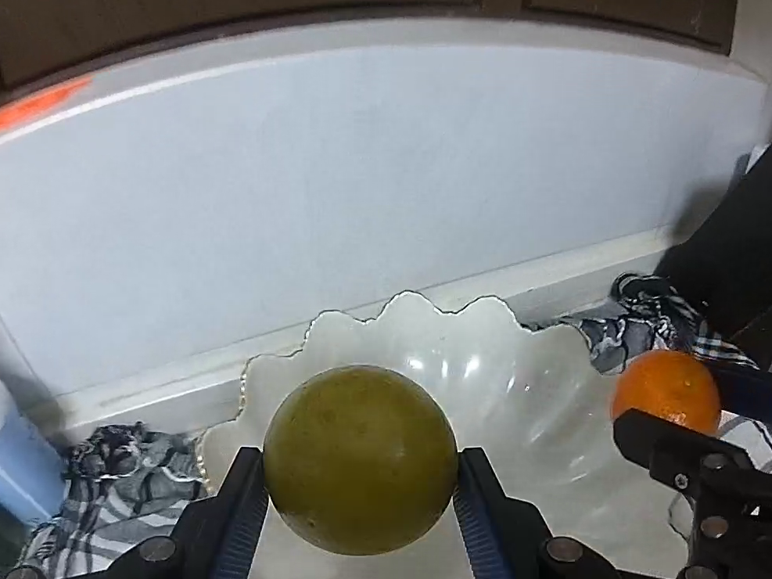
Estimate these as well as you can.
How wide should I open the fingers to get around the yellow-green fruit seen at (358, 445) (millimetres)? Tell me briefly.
Close to 42mm.
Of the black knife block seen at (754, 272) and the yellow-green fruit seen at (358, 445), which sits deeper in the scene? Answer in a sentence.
The black knife block, it's more distant.
